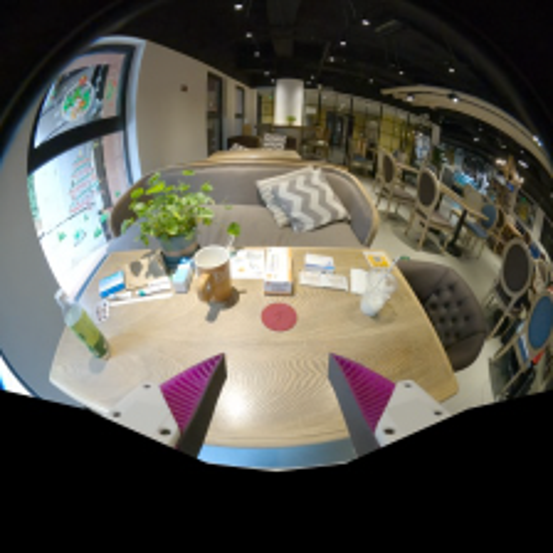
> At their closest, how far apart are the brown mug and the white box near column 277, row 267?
89 mm
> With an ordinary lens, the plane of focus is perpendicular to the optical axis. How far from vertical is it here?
41 deg
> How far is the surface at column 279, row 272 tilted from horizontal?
1 deg
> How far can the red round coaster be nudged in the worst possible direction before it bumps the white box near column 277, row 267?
33 mm
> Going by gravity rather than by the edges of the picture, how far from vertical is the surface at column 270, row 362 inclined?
90 deg
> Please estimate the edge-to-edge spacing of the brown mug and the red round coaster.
93 mm
